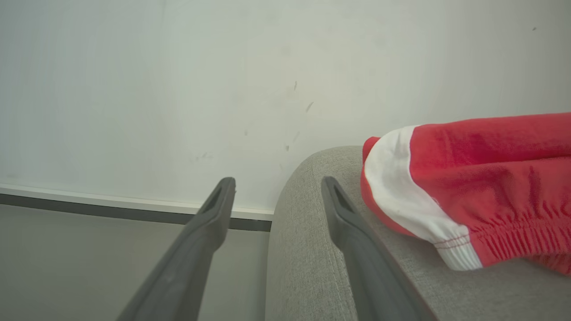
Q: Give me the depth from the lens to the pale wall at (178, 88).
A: 396 millimeters
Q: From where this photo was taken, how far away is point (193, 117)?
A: 423 millimeters
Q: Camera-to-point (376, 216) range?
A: 173 millimeters
